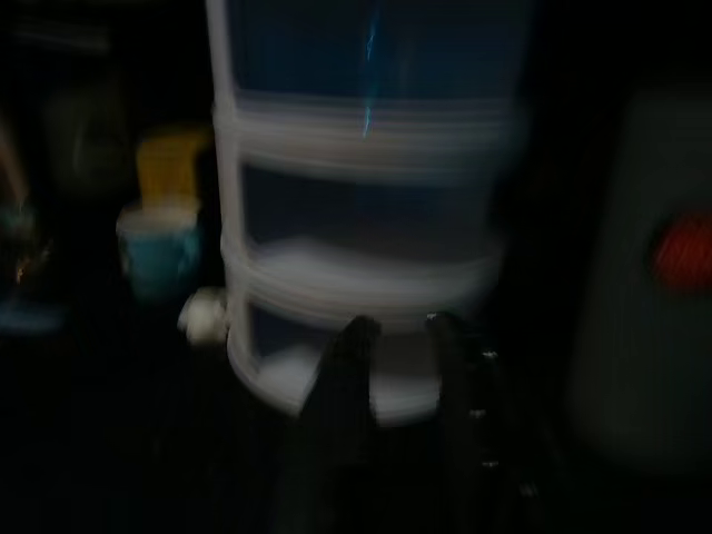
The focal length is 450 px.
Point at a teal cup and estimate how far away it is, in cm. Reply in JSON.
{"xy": [159, 236], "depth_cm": 46.1}
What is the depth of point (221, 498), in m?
0.276
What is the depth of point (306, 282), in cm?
30.8
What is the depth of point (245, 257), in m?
0.319
